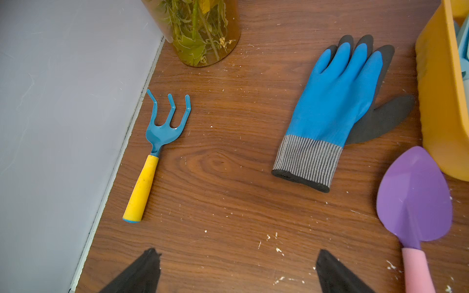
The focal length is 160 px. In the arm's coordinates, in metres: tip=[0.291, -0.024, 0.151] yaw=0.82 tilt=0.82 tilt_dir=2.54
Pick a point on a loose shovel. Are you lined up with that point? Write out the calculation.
Loose shovel: at (413, 198)
Going straight down, the gripper lands at: (251, 233)
Error right in the picture: about 0.197 m
Error up in the picture: about 0.040 m
Picture right, in the arm's axes = (cos(yaw), sin(yaw)) = (cos(0.82), sin(0.82)) = (0.682, 0.731)
Picture up, in the arm's axes = (-sin(yaw), cos(yaw)) = (-0.731, 0.682)
Move = error right * picture right + error up * picture up = 0.197 * (0.682, 0.731) + 0.040 * (-0.731, 0.682) = (0.105, 0.171) m
Goal = tip + move = (0.291, -0.024) + (0.105, 0.171) = (0.396, 0.147) m
Length of the move = sqrt(0.105^2 + 0.171^2) = 0.201 m
Lined up (within 0.02 m)? 0.201 >= 0.02, so no
